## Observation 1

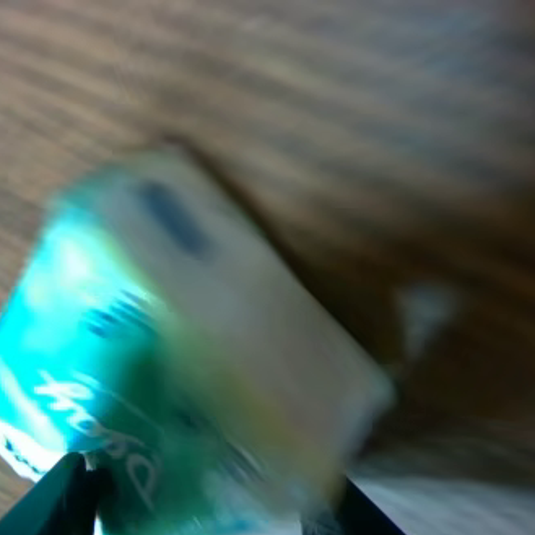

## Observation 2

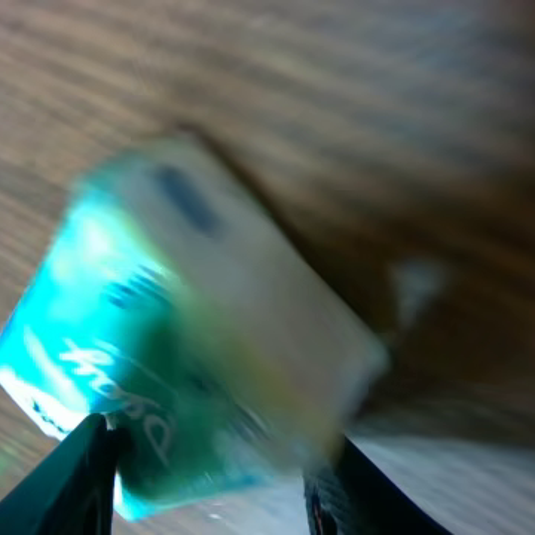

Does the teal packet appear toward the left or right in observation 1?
left
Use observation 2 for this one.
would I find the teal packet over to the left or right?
left
